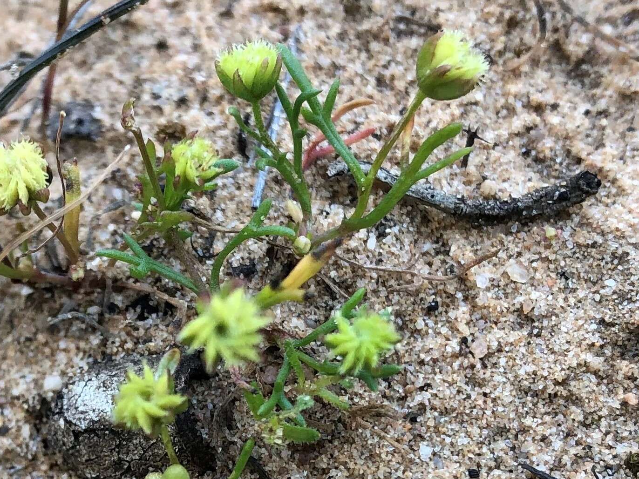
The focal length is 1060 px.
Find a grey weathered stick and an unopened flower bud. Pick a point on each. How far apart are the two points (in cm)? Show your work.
Grey weathered stick: at (494, 205), depth ≈ 10.5 cm
Unopened flower bud: at (450, 66), depth ≈ 8.9 cm
Difference across the image ≈ 1.4 cm
Depth difference = 10.5 - 8.9 = 1.6 cm
Straight-line distance = √(difference across the image² + depth difference²) = √(1.4² + 1.6²) = 2.1 cm
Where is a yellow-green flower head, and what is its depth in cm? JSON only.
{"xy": [226, 329], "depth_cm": 8.0}
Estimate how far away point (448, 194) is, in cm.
10.6
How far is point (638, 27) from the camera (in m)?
0.12
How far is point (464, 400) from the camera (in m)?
0.10
